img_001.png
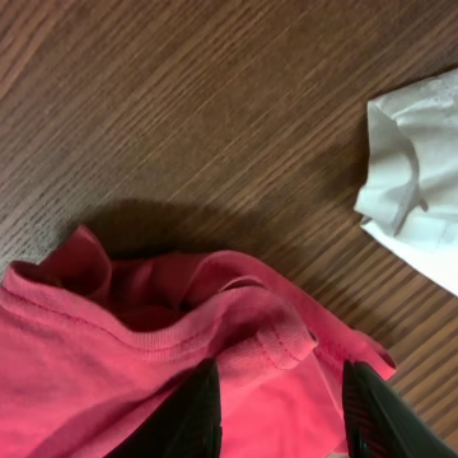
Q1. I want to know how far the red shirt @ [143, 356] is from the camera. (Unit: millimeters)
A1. 129 mm.

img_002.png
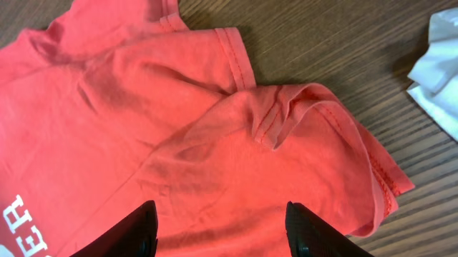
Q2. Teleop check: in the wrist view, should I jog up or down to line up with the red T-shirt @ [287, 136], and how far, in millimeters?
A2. Up: 1 mm.

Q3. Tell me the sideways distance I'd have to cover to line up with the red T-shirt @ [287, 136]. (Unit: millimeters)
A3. Right: 40 mm.

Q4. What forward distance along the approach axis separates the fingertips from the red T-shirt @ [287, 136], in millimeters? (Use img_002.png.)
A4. 69 mm.

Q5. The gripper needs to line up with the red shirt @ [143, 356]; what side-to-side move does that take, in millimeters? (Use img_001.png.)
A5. Left: 47 mm.

